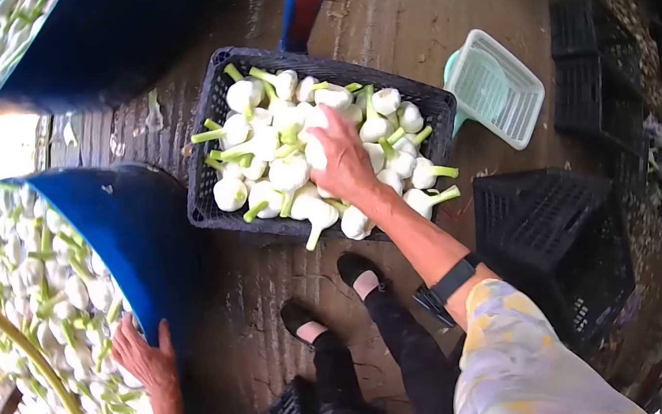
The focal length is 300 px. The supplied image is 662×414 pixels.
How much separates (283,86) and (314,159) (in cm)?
17.8

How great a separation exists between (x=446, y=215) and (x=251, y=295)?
0.64m

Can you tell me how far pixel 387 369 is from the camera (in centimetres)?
96.8

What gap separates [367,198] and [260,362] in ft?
2.54

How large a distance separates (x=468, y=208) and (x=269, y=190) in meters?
0.69

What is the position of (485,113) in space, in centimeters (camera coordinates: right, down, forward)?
(43.9, -29.1, 77.8)

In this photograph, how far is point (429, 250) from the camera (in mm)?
327

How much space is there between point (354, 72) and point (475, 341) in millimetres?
444

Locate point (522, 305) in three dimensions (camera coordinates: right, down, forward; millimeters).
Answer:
(184, 91, 239)

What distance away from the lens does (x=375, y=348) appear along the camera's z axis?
944mm

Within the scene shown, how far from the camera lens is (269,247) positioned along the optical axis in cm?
83.5

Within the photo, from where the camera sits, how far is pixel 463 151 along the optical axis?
896mm

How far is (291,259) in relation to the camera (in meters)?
0.85

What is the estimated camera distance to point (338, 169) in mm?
386

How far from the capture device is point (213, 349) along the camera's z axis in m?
0.84

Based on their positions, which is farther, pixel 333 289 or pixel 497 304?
pixel 333 289

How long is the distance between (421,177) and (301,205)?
215 mm

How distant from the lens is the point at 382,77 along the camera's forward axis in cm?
48.9

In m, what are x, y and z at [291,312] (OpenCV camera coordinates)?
(-0.119, 0.301, 0.839)
